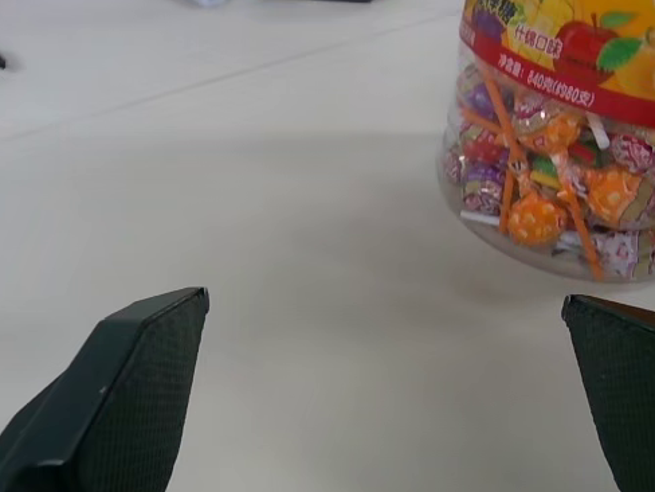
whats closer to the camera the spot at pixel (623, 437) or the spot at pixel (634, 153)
The spot at pixel (623, 437)

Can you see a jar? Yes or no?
Yes

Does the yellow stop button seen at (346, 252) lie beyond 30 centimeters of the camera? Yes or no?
I can't answer that: there isn't a yellow stop button in the photo.

